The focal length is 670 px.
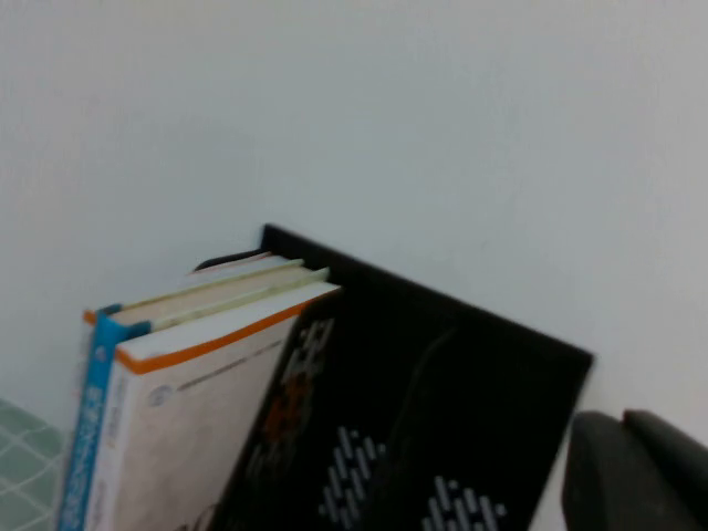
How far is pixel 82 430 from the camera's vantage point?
1.055ft

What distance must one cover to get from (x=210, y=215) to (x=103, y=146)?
11.8 cm

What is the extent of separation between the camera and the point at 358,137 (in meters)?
0.45

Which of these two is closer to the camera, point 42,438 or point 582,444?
point 582,444

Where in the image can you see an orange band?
[221, 336]

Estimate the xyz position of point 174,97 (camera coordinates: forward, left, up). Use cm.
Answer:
(51.3, 13.1, 13.4)

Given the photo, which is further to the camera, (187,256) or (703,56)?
(187,256)

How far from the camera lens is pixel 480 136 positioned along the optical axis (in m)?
0.41

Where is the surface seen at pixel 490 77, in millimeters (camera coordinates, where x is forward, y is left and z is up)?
(401, -87, 117)

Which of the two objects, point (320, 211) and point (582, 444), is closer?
point (582, 444)

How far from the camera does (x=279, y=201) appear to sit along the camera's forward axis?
486 mm

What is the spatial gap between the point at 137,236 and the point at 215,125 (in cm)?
12.2

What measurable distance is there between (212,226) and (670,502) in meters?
0.46

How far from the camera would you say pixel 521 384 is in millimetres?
409

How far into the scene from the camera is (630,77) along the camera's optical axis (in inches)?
14.37

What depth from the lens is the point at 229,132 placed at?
497mm

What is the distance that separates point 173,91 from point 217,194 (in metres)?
0.09

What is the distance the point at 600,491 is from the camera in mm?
90
